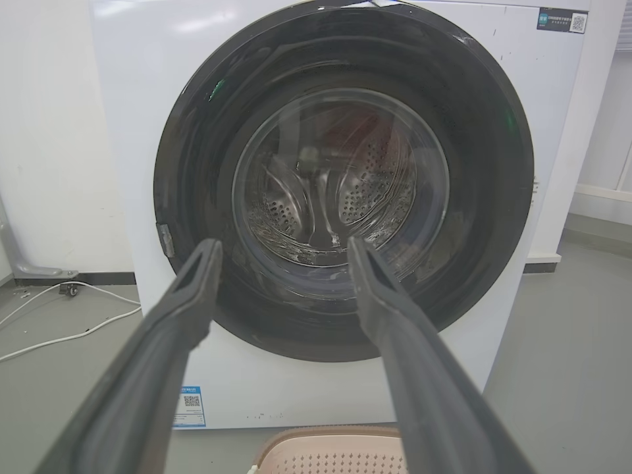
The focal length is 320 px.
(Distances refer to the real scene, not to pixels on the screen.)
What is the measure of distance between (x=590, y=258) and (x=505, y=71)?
1.34m

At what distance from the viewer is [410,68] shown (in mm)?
368

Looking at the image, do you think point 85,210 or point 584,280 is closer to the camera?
point 85,210

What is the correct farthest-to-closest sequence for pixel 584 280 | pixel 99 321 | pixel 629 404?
pixel 584 280 > pixel 99 321 > pixel 629 404

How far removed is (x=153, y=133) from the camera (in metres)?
0.39

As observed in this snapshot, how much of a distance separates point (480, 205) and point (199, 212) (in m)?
0.37

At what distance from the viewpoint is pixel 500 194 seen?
1.423ft

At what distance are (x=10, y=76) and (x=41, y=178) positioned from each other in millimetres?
297

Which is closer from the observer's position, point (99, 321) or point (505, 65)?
point (505, 65)

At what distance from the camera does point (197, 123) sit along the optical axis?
0.36 metres

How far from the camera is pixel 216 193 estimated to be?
1.373 feet

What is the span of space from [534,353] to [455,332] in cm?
47.7

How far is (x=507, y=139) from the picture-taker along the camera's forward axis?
40.0cm

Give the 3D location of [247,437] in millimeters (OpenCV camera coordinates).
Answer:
(-135, 395, 635)

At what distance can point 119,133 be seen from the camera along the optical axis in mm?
379

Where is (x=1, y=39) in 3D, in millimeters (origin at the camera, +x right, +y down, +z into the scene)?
(-854, -539, 763)

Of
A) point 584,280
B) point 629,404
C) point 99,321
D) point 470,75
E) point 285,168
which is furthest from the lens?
point 584,280

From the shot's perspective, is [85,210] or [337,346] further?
[85,210]

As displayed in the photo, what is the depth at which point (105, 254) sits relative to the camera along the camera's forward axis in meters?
1.07

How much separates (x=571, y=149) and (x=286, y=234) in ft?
3.66

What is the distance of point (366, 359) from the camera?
57.8cm

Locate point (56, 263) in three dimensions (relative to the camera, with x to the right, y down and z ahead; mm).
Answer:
(-910, 93, 1059)

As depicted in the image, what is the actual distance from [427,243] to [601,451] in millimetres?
578
